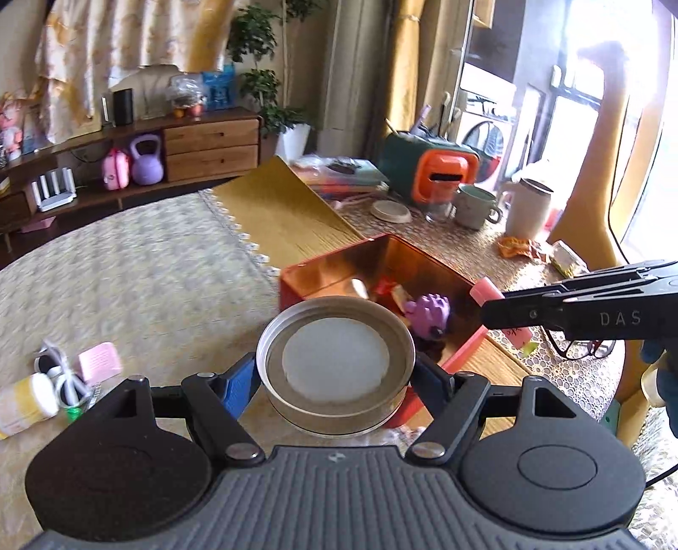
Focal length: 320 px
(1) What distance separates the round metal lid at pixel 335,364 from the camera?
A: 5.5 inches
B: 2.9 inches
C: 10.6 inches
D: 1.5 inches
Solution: A
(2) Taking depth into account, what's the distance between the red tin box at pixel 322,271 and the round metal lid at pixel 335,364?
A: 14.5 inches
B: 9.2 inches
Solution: B
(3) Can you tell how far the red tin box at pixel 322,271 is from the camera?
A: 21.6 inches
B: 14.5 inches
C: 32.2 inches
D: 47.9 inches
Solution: B
